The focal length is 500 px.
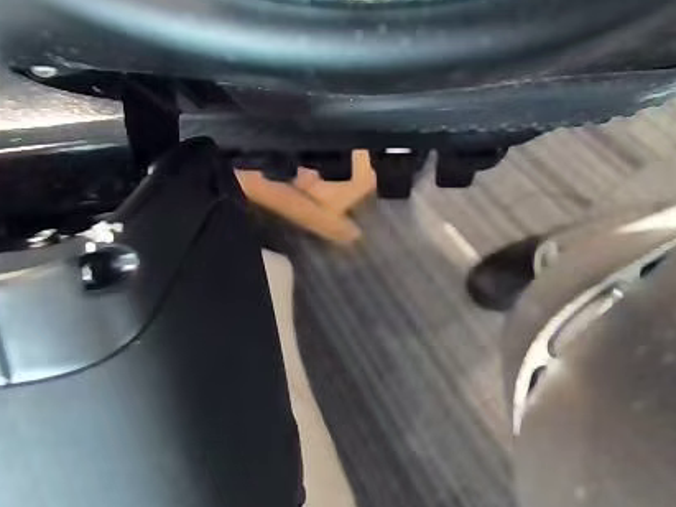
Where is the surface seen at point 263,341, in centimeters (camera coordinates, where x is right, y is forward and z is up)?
(-1.1, 7.4, -1.3)

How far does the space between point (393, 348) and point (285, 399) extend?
1.916ft

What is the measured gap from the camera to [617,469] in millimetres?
94

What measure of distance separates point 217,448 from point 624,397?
0.080 metres

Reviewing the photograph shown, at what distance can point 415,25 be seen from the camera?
4.6 cm

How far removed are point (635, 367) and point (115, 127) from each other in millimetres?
105

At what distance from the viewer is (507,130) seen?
3.05 inches

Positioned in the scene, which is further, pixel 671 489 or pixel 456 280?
pixel 456 280

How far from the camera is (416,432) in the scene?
0.613 m

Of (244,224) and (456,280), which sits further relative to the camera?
(456,280)

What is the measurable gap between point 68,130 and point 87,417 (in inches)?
1.24

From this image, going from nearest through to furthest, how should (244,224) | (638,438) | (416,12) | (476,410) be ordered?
(416,12) → (244,224) → (638,438) → (476,410)

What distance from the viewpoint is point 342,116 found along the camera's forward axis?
0.222 ft

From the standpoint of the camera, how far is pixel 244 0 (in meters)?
0.045

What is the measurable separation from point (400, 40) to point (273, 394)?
0.174 ft

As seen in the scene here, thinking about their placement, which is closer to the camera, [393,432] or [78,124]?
[78,124]

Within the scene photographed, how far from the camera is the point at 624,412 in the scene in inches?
3.91

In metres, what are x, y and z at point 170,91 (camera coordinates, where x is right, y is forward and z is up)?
(-0.021, 0.062, 0.021)

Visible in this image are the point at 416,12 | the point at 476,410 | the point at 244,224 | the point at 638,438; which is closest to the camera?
the point at 416,12

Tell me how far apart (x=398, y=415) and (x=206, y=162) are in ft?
1.988

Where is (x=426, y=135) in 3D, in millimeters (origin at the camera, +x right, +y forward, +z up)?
(14, 79, 19)

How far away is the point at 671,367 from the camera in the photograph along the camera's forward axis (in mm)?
96

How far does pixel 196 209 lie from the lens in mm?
60
